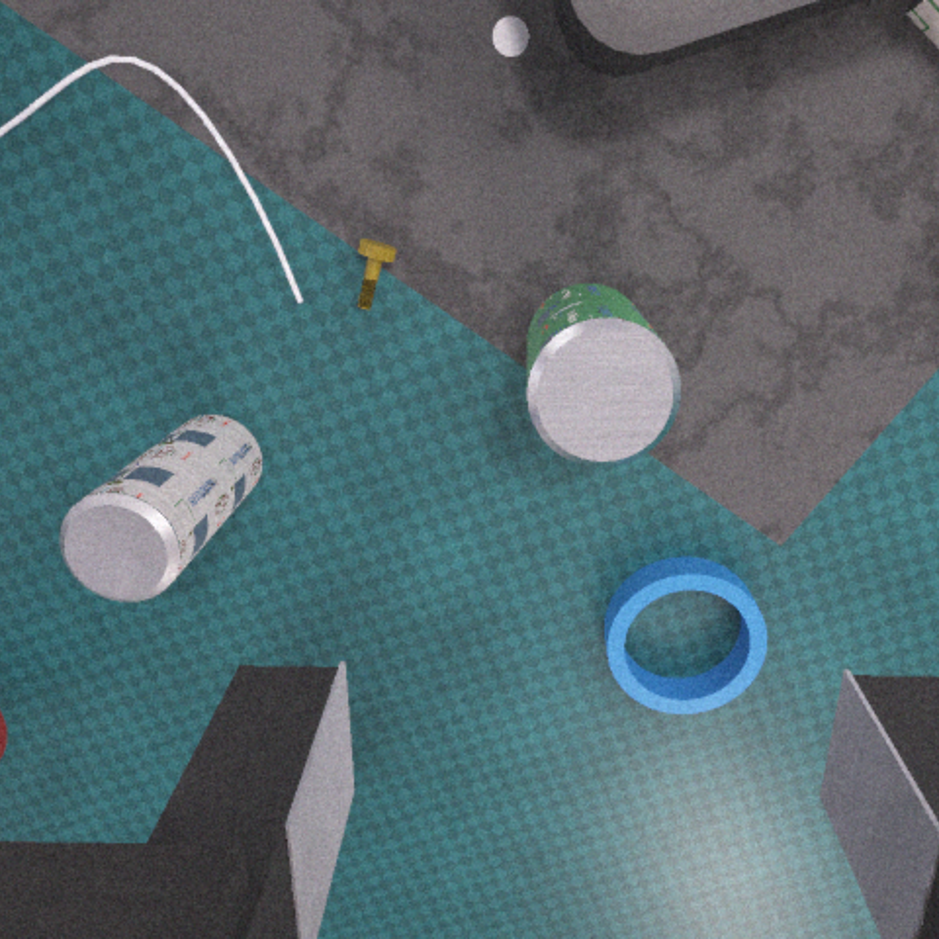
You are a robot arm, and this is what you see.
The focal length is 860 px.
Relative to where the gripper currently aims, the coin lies 1.5 centimetres left and 11.1 centimetres up.
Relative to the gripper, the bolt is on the left.
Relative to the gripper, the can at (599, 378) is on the right.
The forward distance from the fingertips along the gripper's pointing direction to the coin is 38.6 centimetres.
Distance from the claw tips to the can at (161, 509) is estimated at 31.4 centimetres.
